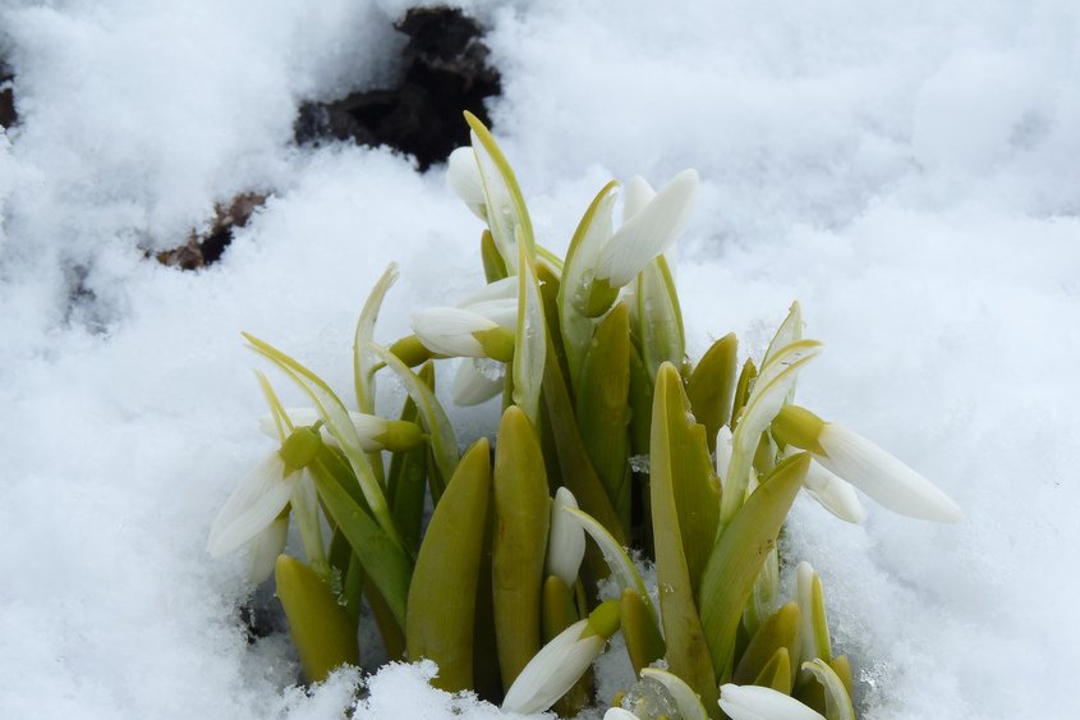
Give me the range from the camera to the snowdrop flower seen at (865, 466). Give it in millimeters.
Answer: roughly 245 millimeters
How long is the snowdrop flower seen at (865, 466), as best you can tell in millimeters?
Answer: roughly 29 millimeters
